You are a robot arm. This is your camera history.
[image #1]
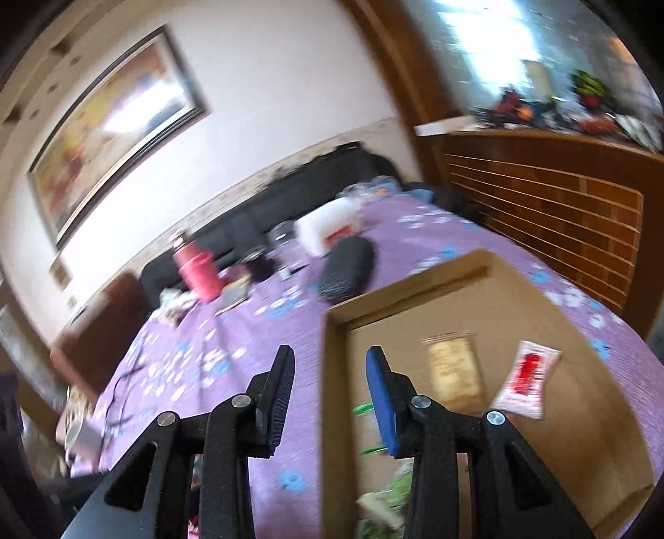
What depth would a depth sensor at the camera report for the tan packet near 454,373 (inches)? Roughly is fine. Depth: 7 inches.
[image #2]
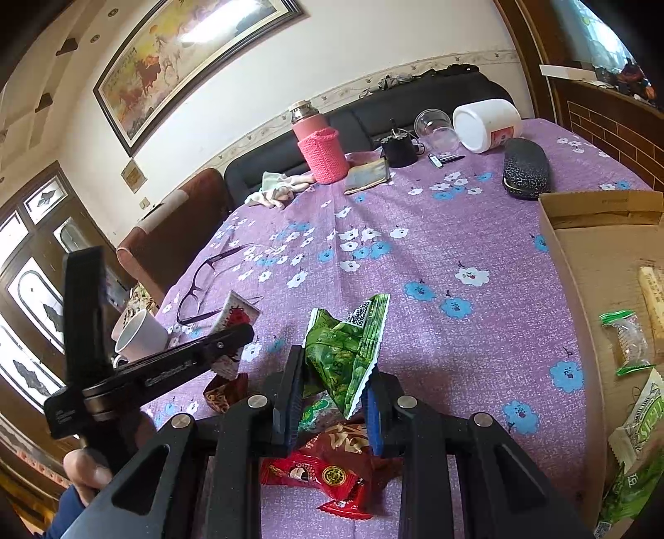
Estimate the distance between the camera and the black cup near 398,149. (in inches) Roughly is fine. Maybe 16 inches.
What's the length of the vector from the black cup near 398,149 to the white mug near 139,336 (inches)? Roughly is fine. roughly 20 inches
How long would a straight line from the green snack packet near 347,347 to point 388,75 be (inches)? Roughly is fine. 65 inches or so.
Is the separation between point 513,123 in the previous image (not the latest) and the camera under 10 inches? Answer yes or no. no
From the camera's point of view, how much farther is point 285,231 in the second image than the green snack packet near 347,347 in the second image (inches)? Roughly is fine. Something like 12 inches.
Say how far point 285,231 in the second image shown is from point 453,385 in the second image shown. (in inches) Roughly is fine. approx 14 inches
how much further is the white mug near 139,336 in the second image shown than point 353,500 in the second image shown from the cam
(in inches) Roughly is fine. About 7 inches further away.
